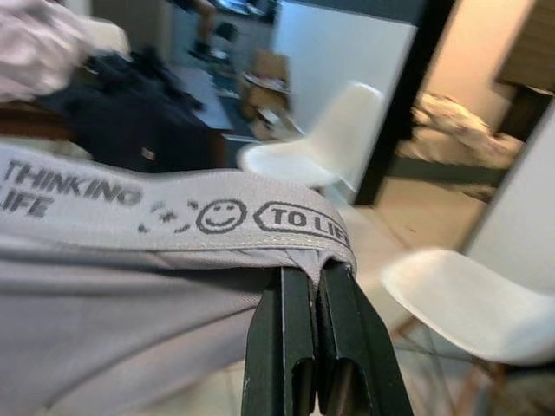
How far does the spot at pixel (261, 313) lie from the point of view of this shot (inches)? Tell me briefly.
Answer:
The range from the camera to the spot at pixel (261, 313) is 3.1 in.
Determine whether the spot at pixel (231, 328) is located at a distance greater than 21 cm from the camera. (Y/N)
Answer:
N
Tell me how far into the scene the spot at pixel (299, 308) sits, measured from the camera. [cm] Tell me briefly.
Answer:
The spot at pixel (299, 308) appears at a camera distance of 7.8 cm.
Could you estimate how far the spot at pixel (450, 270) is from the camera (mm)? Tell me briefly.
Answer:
From where the picture was taken, the spot at pixel (450, 270) is about 969 mm away.
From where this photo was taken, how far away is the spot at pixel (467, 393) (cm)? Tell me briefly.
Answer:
From the lens, the spot at pixel (467, 393) is about 79.4 cm away.
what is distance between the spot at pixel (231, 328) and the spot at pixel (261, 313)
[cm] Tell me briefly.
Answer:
Straight-line distance, the spot at pixel (231, 328) to the spot at pixel (261, 313): 3.9 cm.
